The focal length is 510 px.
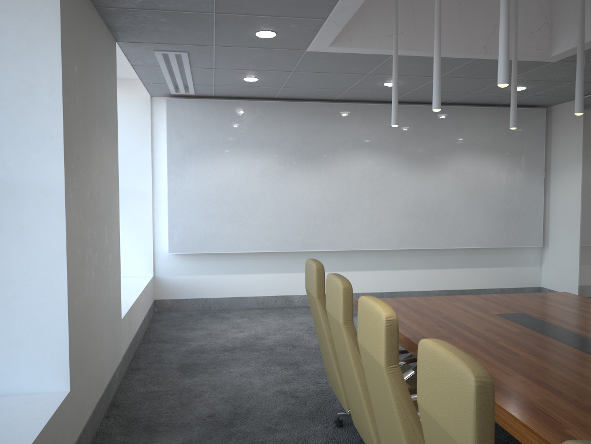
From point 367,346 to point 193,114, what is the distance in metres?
6.38

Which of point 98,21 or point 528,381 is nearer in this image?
point 528,381

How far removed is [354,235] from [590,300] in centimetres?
419

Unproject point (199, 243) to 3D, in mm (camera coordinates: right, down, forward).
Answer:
(-1547, 350, 8288)

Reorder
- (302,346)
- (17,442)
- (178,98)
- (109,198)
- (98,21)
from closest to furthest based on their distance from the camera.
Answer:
(17,442) → (98,21) → (109,198) → (302,346) → (178,98)

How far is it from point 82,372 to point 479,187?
7.30 meters

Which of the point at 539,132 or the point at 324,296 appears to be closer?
the point at 324,296

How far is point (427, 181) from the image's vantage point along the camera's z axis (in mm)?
8849

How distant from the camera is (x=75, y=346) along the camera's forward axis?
11.8 ft

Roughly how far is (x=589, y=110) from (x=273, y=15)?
6.17 meters

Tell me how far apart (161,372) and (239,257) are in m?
3.26

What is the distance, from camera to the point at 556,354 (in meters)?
3.31

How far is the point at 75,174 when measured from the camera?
12.0 ft

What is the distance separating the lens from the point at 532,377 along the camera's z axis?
9.52ft

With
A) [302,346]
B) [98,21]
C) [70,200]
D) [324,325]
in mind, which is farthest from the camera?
[302,346]

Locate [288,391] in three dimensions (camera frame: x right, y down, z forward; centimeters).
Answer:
(-7, 166, 503)

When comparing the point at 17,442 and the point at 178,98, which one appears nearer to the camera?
the point at 17,442

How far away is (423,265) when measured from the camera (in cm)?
914

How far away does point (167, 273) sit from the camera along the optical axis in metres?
8.43

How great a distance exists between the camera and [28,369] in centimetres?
342

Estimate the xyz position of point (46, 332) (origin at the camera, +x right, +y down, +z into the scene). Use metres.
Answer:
(-1.67, 0.74, 3.43)

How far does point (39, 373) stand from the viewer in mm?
3433

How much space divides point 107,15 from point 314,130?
445 cm
